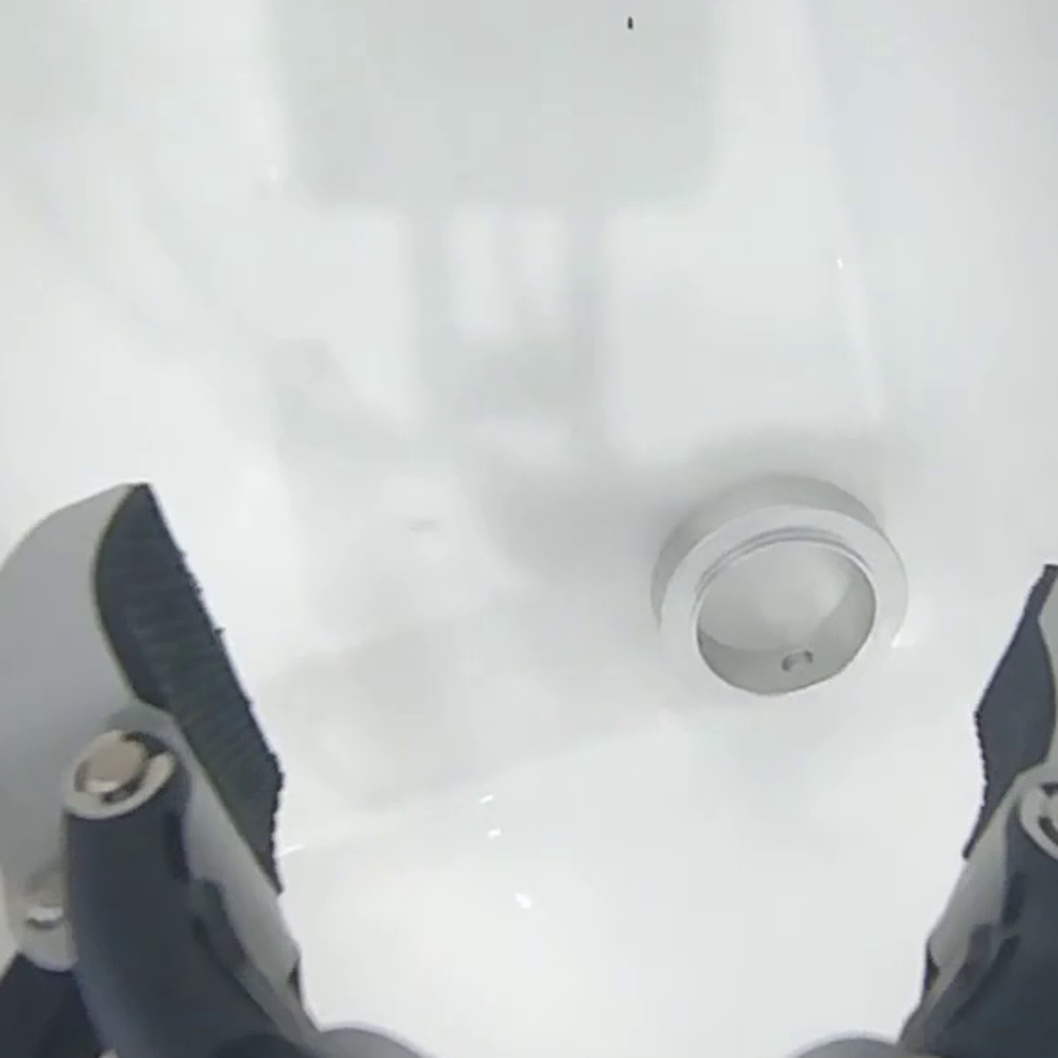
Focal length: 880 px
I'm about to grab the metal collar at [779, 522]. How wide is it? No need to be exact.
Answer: 2 inches
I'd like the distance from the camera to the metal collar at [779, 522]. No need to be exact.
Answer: 6 inches
